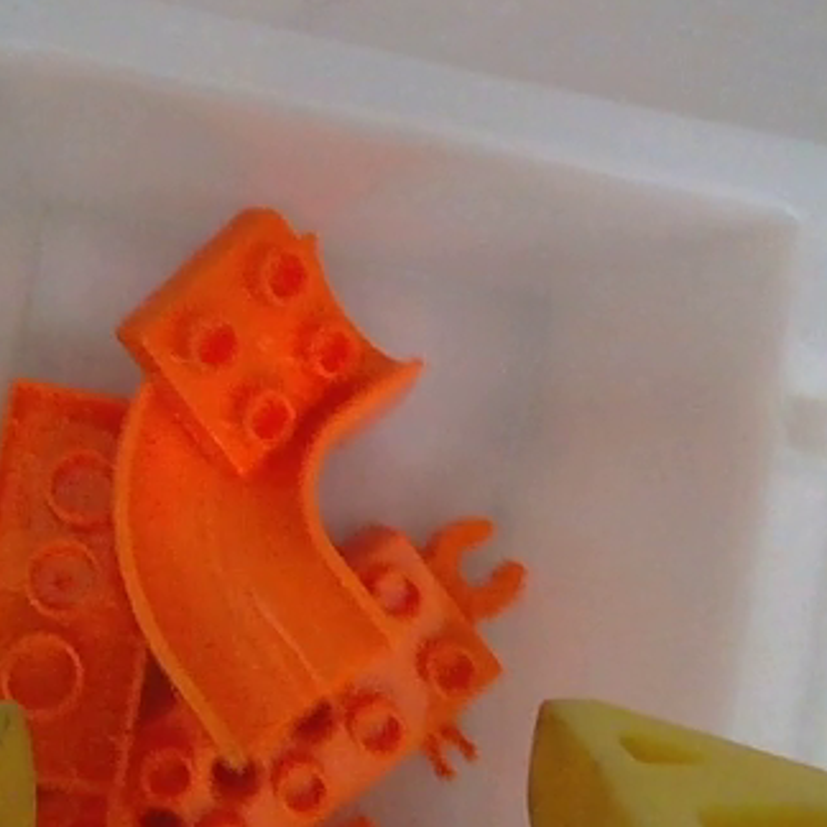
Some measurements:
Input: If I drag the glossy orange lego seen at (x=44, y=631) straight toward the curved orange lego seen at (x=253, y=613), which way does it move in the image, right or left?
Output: Right
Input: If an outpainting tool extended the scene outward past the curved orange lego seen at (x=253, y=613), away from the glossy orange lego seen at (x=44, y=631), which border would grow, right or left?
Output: Right
